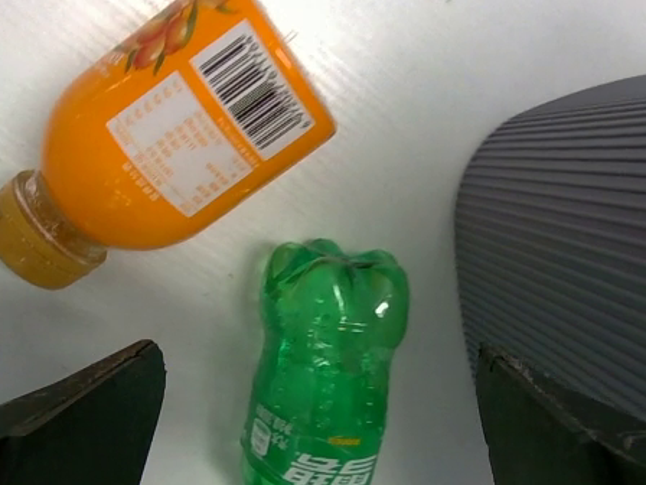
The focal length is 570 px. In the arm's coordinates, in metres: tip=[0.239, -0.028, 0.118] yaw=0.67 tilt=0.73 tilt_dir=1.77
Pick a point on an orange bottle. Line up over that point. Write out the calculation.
Orange bottle: at (199, 108)
Spot straight below the gripper: (233, 272)
Offset right in the picture ≈ -0.021 m
Offset up in the picture ≈ 0.064 m
Picture right, in the arm's axes = (cos(yaw), sin(yaw)) = (cos(0.67), sin(0.67)) = (0.784, 0.621)
Picture up, in the arm's axes = (-sin(yaw), cos(yaw)) = (-0.621, 0.784)
Move = offset right × picture right + offset up × picture up = -0.021 × (0.784, 0.621) + 0.064 × (-0.621, 0.784) = (-0.056, 0.037) m
Target = tip + move = (0.239, -0.028) + (-0.056, 0.037) = (0.183, 0.009) m
Length of the move = √((-0.056)² + 0.037²) = 0.067 m
Lined up to begin with (within 0.02 m)? 0.067 ≥ 0.02, so no
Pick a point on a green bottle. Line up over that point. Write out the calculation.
Green bottle: at (335, 306)
Spot straight below the gripper: (233, 272)
Offset right in the picture ≈ 0.028 m
Offset up in the picture ≈ -0.005 m
Picture right, in the arm's axes = (cos(yaw), sin(yaw)) = (cos(0.67), sin(0.67)) = (0.784, 0.621)
Picture up, in the arm's axes = (-sin(yaw), cos(yaw)) = (-0.621, 0.784)
Move = offset right × picture right + offset up × picture up = 0.028 × (0.784, 0.621) + (-0.005) × (-0.621, 0.784) = (0.025, 0.013) m
Target = tip + move = (0.239, -0.028) + (0.025, 0.013) = (0.264, -0.015) m
Length of the move = √(0.025² + 0.013²) = 0.028 m
Lined up to begin with (within 0.02 m)? 0.028 ≥ 0.02, so no
